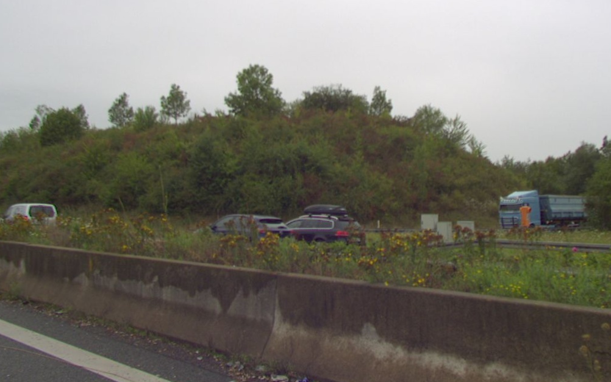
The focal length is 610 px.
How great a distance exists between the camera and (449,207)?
207ft

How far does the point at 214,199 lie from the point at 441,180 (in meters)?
24.6

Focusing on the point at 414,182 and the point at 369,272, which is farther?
the point at 414,182

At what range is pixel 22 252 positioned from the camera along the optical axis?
9.77m

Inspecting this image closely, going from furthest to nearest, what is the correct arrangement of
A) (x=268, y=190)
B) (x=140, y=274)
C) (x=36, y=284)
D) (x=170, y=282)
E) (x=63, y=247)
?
(x=268, y=190)
(x=63, y=247)
(x=36, y=284)
(x=140, y=274)
(x=170, y=282)

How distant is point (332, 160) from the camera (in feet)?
213

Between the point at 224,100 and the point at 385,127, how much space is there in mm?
20765

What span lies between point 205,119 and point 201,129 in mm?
5486

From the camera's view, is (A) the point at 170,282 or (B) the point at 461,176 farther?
(B) the point at 461,176

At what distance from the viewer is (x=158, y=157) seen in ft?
223

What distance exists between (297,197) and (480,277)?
52843 mm

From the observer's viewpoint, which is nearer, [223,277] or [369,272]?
[369,272]

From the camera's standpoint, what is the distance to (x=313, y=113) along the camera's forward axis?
77.2 m

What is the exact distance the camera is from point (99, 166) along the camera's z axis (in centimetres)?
6984

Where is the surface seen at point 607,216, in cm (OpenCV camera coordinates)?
(2310, 186, 4641)

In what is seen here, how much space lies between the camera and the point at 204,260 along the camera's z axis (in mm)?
6961

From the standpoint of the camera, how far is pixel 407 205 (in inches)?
2392

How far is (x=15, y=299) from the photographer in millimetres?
9084

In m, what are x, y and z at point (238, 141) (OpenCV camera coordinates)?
(-7.52, -5.47, 68.51)

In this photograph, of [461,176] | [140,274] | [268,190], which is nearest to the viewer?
[140,274]

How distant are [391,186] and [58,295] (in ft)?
180

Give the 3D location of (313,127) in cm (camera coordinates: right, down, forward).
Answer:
(93, -720, 7132)

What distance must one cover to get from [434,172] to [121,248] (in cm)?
5954
